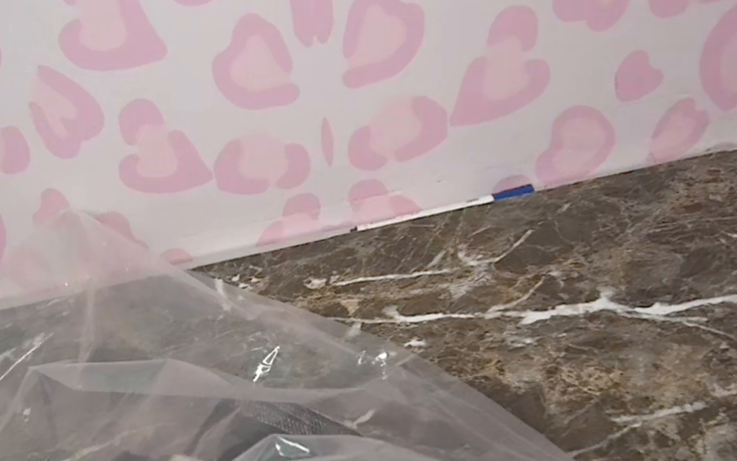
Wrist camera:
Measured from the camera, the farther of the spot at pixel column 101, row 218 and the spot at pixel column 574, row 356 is the spot at pixel column 101, row 218.
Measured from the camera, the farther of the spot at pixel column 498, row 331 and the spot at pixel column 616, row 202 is the spot at pixel column 616, row 202.
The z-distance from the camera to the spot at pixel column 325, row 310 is 445 mm.
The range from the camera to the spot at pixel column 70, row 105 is 449 mm.
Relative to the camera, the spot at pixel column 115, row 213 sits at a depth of 496 mm.
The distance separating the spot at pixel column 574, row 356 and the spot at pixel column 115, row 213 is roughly 354 mm.
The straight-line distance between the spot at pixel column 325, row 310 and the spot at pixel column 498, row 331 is 116 mm.
